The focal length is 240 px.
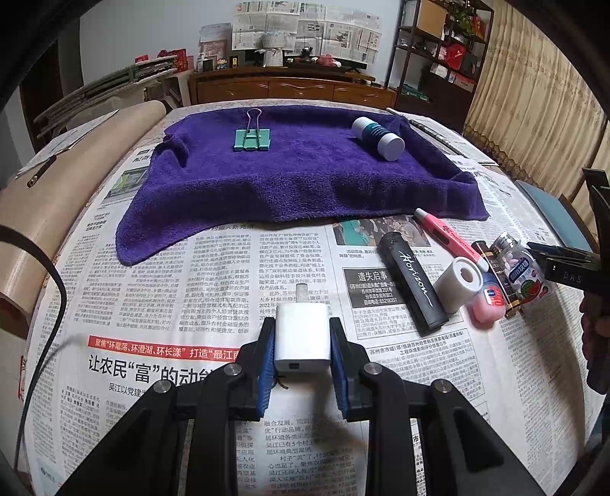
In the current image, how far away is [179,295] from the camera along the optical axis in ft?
0.445

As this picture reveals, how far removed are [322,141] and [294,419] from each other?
0.300 meters

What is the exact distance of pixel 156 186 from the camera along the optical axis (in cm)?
14.6

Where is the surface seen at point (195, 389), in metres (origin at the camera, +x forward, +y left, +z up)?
(0.067, 0.037, -0.043)

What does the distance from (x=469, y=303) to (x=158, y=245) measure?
0.245m

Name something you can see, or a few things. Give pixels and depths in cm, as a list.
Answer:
- newspaper-covered table [160,298]: 13.3 cm
- black tube [414,282]: 14.4 cm
- purple towel [290,179]: 16.0 cm
- green binder clip [252,138]: 24.2 cm
- white charger block [302,336]: 9.9 cm
- white-capped bottle [378,137]: 24.9 cm

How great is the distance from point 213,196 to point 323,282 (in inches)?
3.88

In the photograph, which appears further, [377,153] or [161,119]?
[161,119]

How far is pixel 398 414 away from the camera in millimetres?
52

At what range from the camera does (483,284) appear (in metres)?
0.137

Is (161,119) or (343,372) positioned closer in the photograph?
(343,372)

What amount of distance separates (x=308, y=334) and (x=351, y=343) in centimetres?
1.9

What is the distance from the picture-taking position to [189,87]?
4.500ft

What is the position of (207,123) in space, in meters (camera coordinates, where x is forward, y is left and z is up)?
(0.263, 0.130, 0.197)

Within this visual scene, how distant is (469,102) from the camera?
164.8 cm

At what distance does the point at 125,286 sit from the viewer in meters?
0.134

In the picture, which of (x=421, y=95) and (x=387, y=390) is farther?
(x=421, y=95)

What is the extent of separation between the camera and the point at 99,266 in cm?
14.0
